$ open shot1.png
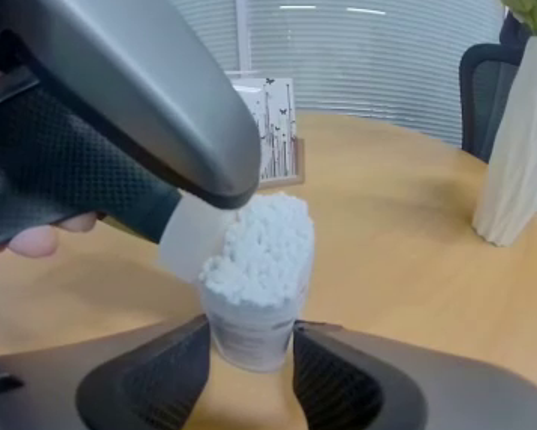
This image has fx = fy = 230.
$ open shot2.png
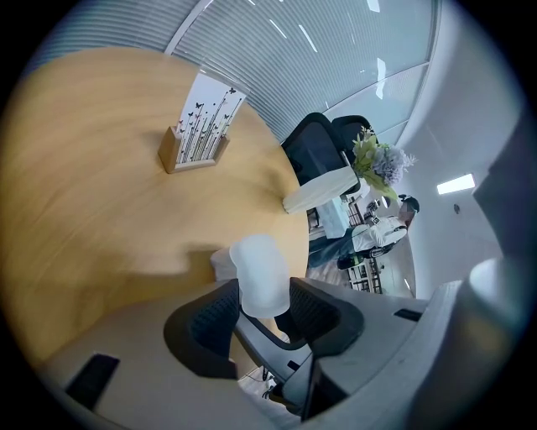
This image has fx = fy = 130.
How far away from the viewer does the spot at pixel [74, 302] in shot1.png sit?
Roughly 14.1 centimetres.

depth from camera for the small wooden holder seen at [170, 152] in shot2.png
Roughly 13.5 centimetres.

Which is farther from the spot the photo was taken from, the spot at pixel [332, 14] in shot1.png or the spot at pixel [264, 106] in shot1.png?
The spot at pixel [332, 14] in shot1.png is deeper.

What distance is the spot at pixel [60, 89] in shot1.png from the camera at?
Roughly 4.1 centimetres.

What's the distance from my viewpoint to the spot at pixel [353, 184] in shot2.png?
Depth: 27.9 centimetres.

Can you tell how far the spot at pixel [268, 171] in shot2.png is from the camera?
Estimated at 39.5 centimetres.

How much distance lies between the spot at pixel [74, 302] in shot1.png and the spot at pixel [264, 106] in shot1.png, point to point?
That's roughly 28.6 centimetres.

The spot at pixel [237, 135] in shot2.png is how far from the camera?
Its depth is about 34.5 centimetres.

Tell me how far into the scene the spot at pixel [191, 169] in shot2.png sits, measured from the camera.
The depth is 19.0 centimetres.

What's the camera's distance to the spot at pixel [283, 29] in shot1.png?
69.1 centimetres, roughly.

